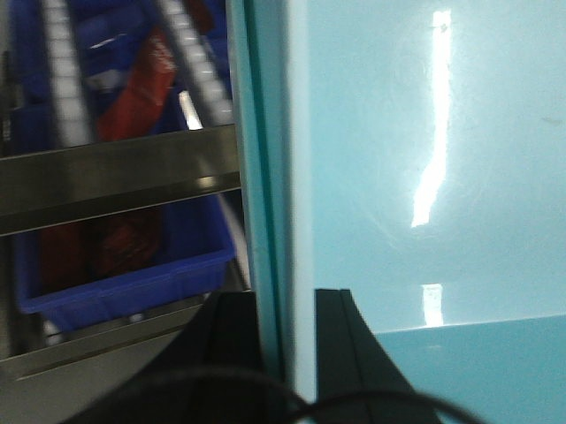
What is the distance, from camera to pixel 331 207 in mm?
167

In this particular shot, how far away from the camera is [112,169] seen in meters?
0.391

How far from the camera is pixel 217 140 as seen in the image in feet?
1.353

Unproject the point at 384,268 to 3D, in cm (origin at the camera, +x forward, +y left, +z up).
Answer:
(17.8, -4.6, -3.1)

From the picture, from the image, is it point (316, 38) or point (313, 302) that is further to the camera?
point (316, 38)

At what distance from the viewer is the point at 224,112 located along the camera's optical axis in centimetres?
45.5

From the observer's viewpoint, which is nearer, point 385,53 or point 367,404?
point 367,404

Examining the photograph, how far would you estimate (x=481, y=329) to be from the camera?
198mm

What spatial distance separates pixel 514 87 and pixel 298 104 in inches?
5.84

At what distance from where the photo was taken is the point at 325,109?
0.160 meters

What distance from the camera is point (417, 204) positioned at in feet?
0.581

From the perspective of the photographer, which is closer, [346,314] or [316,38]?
[346,314]

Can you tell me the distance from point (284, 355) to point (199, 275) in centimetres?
75.6

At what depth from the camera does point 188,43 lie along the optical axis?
55.7cm

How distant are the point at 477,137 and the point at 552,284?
0.084 metres

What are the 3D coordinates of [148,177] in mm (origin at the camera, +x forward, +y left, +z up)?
(407, 116, 14)

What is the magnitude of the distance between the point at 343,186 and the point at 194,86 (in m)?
0.369
